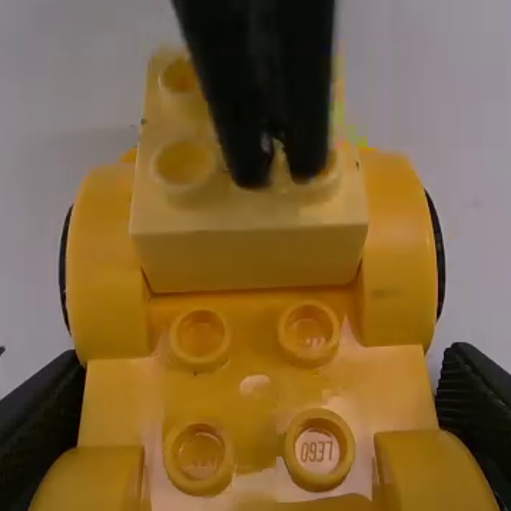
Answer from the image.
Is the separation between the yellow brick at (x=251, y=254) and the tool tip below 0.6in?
no
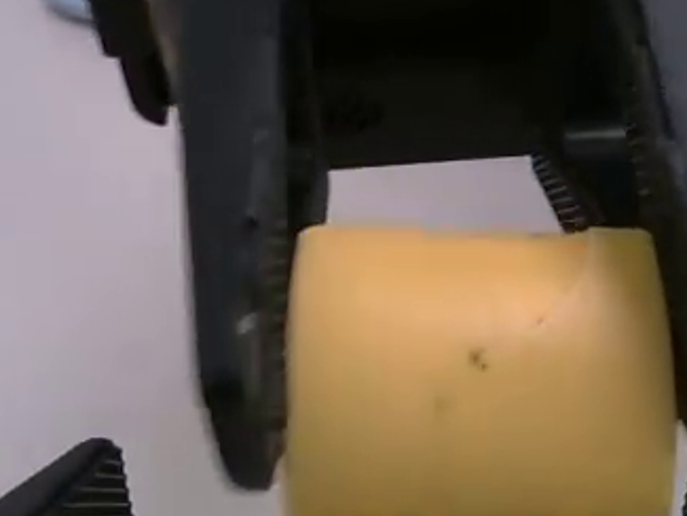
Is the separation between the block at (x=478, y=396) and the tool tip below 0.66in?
no
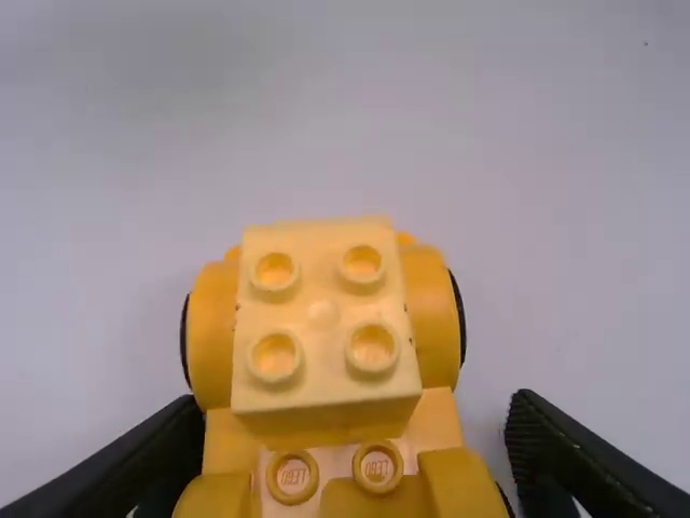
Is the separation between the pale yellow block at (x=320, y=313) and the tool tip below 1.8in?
yes
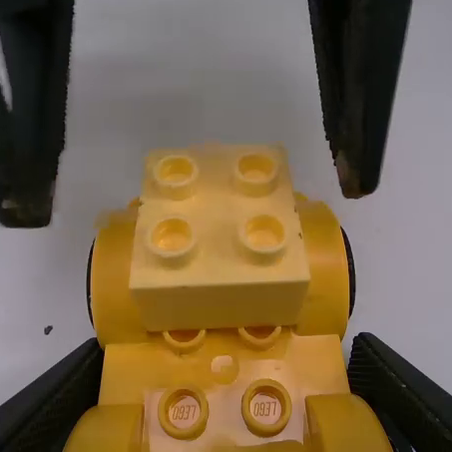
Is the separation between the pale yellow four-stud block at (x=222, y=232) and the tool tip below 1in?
no
